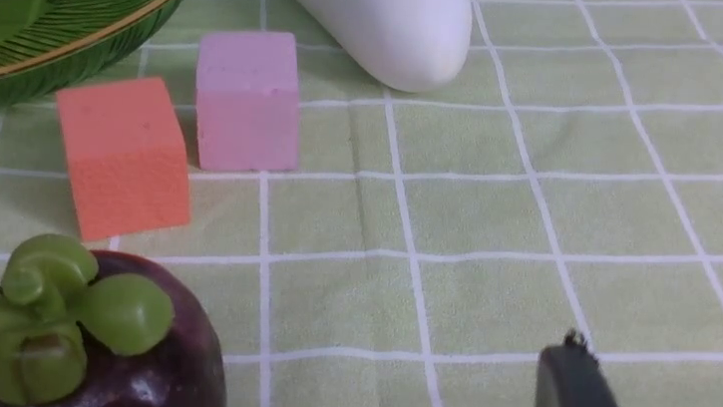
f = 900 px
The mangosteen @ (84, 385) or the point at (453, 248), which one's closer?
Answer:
The mangosteen @ (84, 385).
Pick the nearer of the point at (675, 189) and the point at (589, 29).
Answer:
The point at (675, 189).
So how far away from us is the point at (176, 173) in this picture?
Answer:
0.28 m.
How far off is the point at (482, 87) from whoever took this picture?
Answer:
0.36 m.
